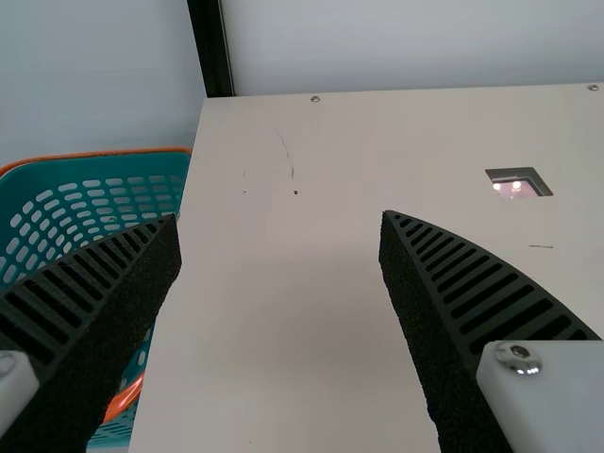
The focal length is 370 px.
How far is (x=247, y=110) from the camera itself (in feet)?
1.751

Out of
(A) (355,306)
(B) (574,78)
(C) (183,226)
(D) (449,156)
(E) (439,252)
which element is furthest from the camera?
(B) (574,78)

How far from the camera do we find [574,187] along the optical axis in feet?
1.395

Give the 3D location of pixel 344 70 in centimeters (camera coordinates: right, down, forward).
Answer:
(7.1, -25.0, 61.1)

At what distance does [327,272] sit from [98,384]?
0.898ft

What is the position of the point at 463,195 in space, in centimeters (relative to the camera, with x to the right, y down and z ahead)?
(18.3, -2.8, 41.6)

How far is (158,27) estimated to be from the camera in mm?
539

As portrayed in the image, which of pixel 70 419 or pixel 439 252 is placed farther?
pixel 439 252

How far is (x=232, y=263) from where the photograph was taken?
14.02 inches

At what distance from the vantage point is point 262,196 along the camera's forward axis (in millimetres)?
416

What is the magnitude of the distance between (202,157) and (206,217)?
106 millimetres

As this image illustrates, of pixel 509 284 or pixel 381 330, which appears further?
pixel 381 330

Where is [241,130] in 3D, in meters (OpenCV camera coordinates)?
(-0.083, -0.122, 0.501)

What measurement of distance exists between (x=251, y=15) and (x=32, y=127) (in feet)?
1.400

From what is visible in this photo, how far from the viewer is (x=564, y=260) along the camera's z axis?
359mm

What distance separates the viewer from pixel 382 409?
0.272 metres

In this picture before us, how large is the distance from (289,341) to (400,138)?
0.311 metres

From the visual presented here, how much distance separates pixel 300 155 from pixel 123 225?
0.366 metres

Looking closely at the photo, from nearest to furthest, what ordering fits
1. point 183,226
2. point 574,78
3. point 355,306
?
point 355,306 → point 183,226 → point 574,78

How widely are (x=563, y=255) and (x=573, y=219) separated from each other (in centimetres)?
5.8

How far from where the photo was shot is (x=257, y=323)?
31.6cm

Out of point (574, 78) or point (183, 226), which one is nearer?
point (183, 226)

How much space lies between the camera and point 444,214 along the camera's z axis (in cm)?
39.8
